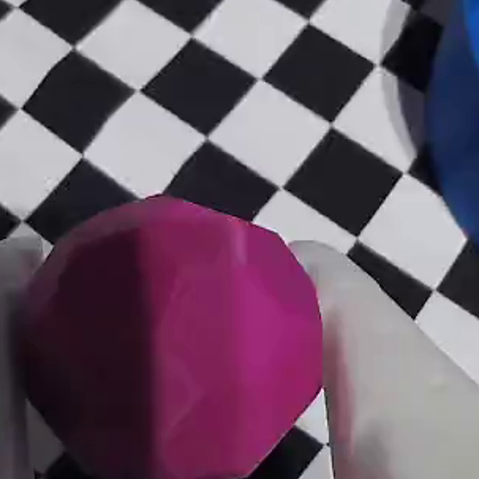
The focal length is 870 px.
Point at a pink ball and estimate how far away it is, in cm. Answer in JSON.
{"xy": [171, 320], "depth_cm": 8.3}
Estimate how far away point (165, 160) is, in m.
0.193
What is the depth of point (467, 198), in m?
0.176
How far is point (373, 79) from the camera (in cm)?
20.2
